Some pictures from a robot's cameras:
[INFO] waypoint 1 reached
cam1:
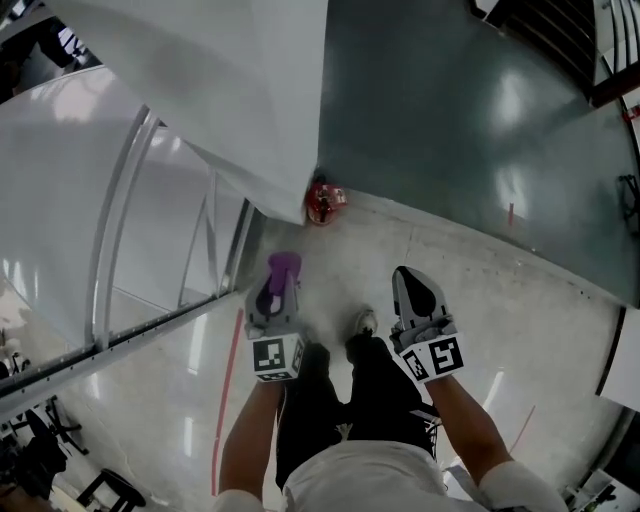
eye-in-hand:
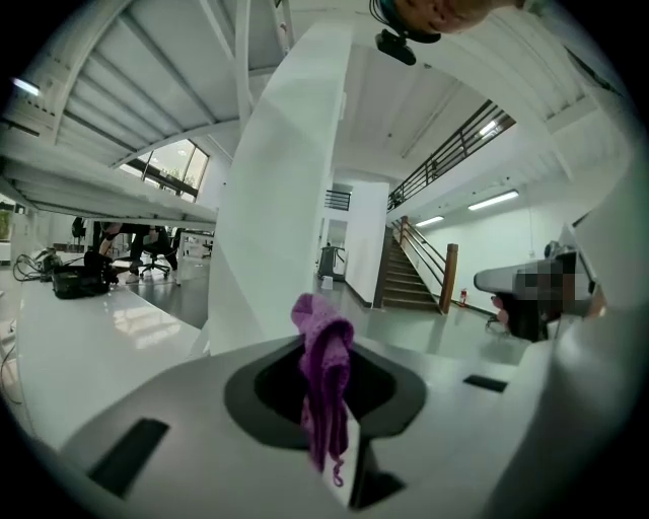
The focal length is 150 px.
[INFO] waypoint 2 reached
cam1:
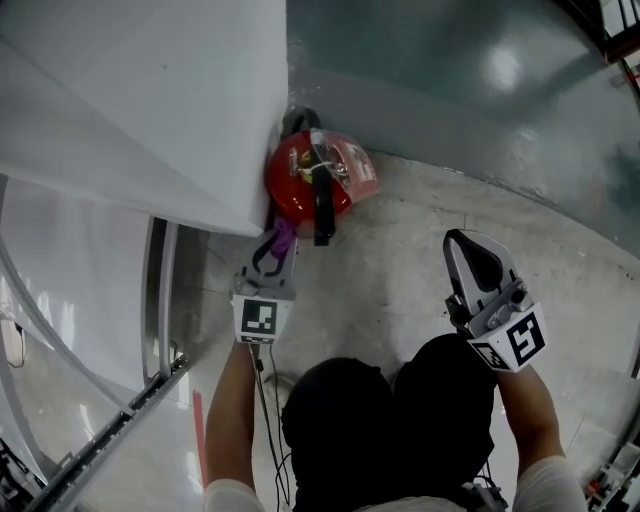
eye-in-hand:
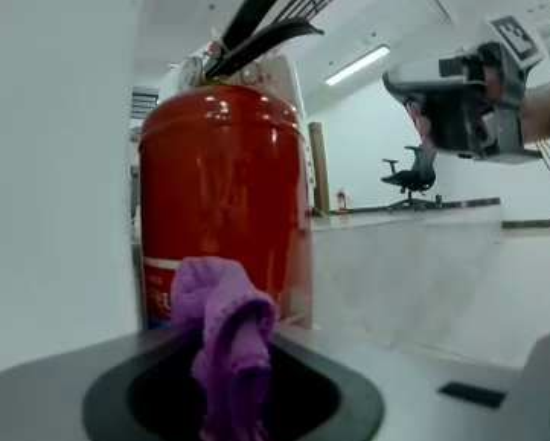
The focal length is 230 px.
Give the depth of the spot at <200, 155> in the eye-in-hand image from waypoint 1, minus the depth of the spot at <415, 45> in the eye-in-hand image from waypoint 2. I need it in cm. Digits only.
142
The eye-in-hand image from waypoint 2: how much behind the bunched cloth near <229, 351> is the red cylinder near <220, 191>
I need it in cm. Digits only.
3
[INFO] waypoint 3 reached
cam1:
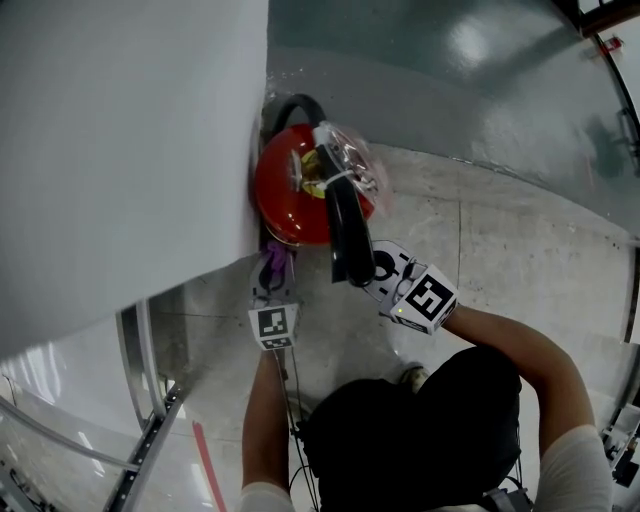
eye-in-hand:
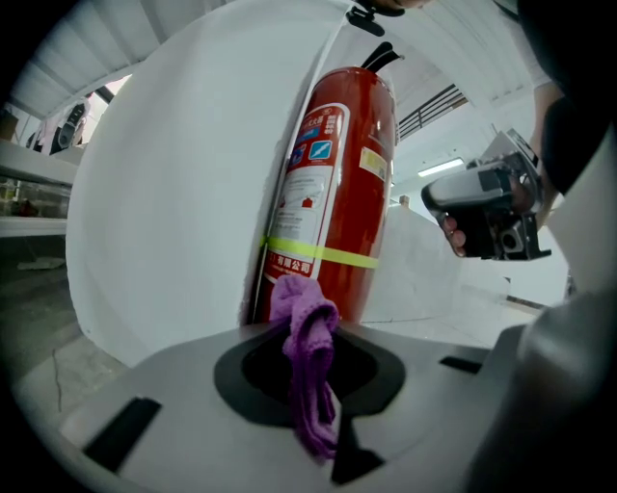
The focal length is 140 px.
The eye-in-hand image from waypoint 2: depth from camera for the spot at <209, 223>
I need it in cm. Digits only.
11
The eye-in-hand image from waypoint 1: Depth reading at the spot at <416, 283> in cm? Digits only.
283
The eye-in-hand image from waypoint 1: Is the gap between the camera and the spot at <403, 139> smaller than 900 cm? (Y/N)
Y
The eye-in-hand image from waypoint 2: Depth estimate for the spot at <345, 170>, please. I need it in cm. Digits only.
405
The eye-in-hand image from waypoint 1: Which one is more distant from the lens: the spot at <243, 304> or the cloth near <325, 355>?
spot at <243, 304>
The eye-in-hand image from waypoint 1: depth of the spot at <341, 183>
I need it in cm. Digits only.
596
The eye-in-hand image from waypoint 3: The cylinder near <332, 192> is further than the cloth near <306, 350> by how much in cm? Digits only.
3
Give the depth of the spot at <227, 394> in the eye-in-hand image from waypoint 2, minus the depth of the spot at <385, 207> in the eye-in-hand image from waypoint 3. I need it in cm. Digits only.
-5
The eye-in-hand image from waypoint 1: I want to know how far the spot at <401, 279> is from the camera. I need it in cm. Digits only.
289
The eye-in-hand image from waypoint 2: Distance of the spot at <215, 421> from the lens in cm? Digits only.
8
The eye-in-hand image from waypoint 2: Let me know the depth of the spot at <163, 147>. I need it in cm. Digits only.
12
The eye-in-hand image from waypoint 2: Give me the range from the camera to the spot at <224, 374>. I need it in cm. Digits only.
8
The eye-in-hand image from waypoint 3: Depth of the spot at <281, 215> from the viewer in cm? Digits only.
13
